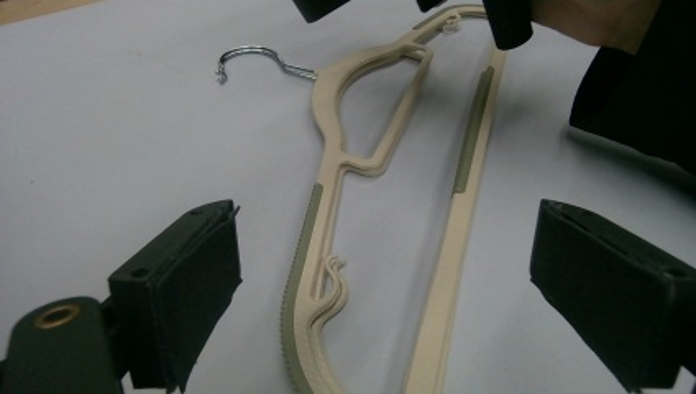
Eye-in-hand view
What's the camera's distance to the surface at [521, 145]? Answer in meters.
0.25
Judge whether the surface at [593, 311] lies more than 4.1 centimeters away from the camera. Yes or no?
Yes
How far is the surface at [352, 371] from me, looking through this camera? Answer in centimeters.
15
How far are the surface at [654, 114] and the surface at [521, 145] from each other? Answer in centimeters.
7
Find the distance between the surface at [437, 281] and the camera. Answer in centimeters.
17
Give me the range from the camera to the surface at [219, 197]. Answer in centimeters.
20
